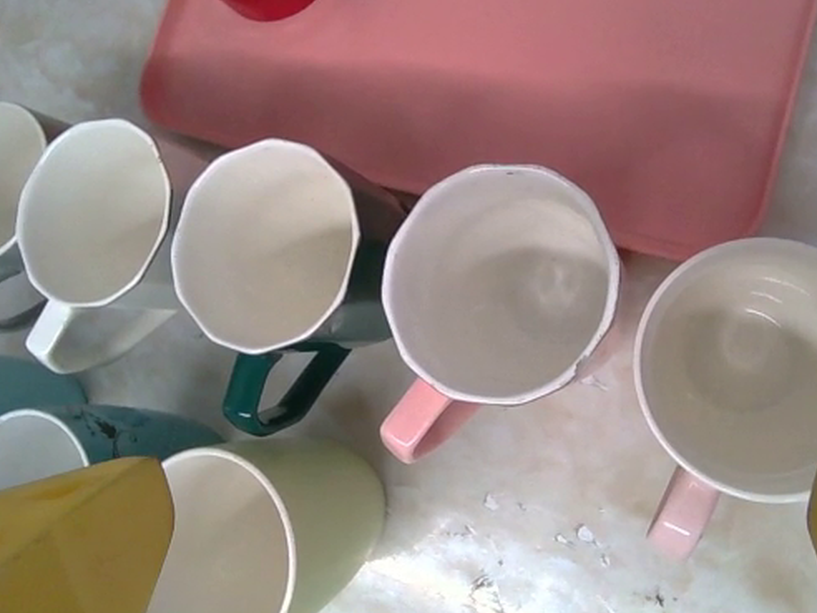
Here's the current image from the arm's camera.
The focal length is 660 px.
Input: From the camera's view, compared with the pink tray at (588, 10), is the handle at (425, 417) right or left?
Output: Left
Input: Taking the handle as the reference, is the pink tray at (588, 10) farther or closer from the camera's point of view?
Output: Farther
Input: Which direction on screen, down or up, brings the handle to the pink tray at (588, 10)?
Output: Up
